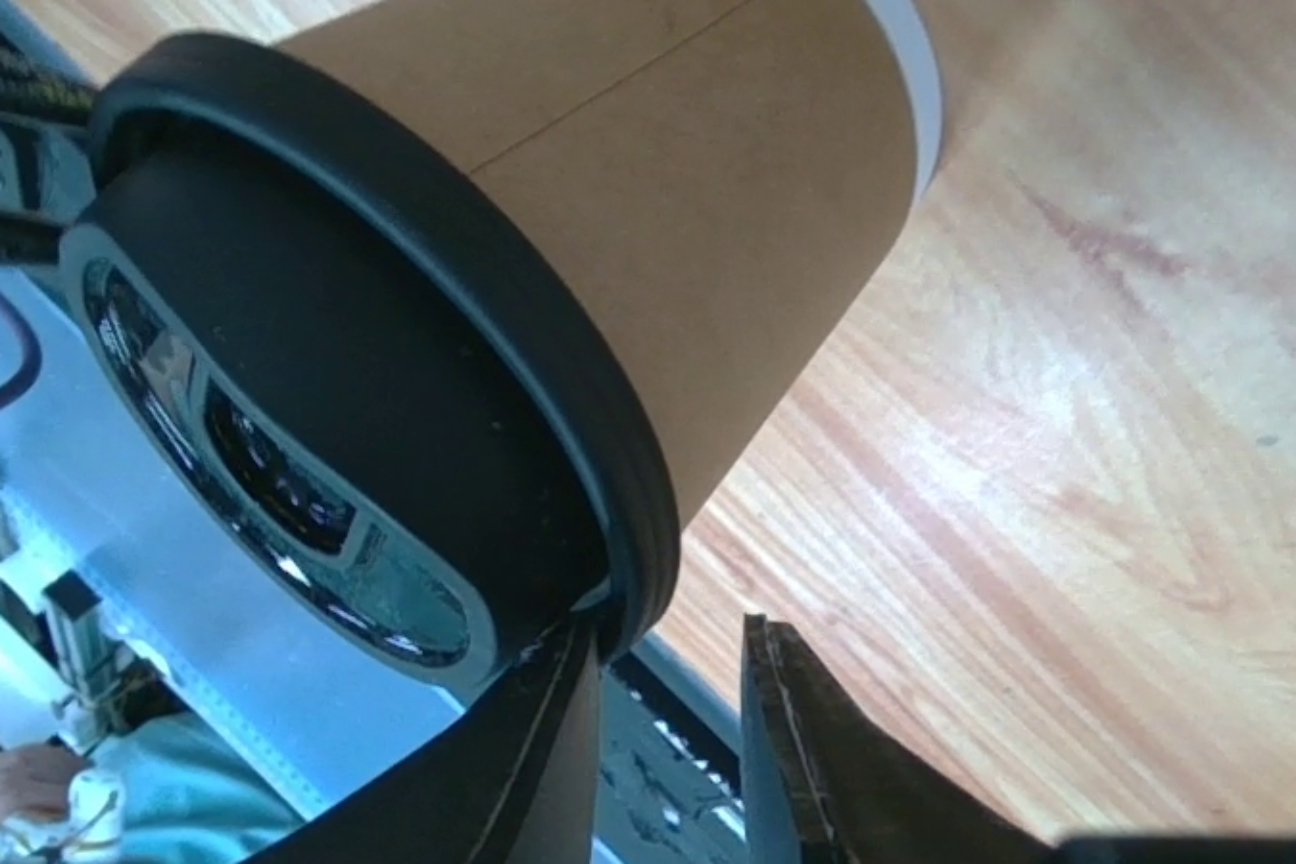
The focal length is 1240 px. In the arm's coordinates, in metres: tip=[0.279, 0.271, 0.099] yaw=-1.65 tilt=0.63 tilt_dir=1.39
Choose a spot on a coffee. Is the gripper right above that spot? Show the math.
Coffee: pixel (669, 154)
Spot straight below the gripper: (991, 273)
Offset right in the image ≈ -0.019 m
Offset up in the image ≈ 0.046 m
Image right, in the arm's axes = (cos(yaw), sin(yaw)) = (cos(-1.65), sin(-1.65)) = (-0.079, -0.997)
Image up, in the arm's axes = (-sin(yaw), cos(yaw)) = (0.997, -0.079)
Move = offset right * image right + offset up * image up = -0.019 * (-0.079, -0.997) + 0.046 * (0.997, -0.079) = (0.047, 0.015) m
Target = tip + move = (0.279, 0.271) + (0.047, 0.015) = (0.326, 0.286) m
Length of the move = sqrt(0.047^2 + 0.015^2) = 0.049 m
Lined up (within 0.02 m)? 0.049 >= 0.02, so no
